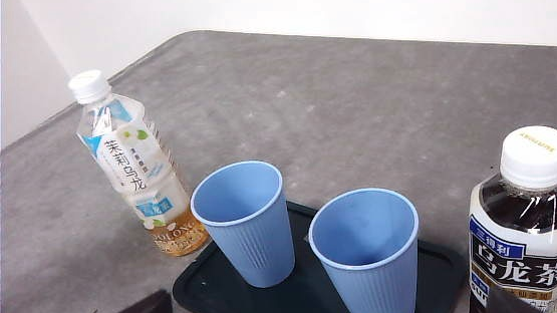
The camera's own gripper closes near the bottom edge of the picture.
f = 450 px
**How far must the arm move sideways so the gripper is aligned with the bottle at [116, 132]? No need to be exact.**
188 mm to the left

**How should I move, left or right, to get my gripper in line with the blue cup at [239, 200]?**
left

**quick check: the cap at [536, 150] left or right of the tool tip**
right

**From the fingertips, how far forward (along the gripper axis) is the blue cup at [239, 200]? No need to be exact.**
about 304 mm

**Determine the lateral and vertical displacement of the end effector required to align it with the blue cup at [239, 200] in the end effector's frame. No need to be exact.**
88 mm to the left, 93 mm down

